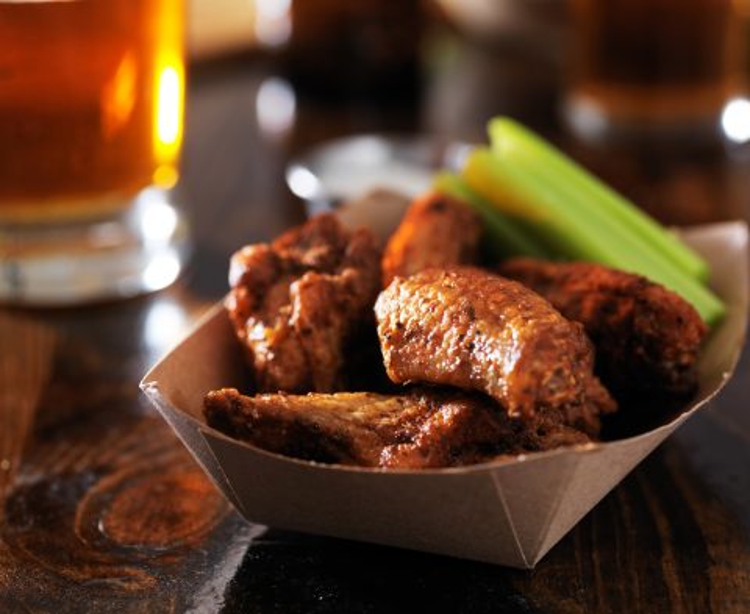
In the comparison between the brown cardboard basket at pixel (432, 497) and point (425, 257), the closer to the camera is the brown cardboard basket at pixel (432, 497).
The camera's distance to point (88, 83) is greater than its distance to point (205, 517) by 6.0 inches.
From the viewpoint of this photo, the celery stick at pixel (572, 227) is 22.6 inches away.
The distance from the camera to point (169, 467) is 20.8 inches.
The vector from the celery stick at pixel (572, 227) to the brown cardboard basket at pixel (432, 497) has a length of 6.3 inches.
The Euclidean distance from point (425, 257) to point (88, 83) measures 6.6 inches.
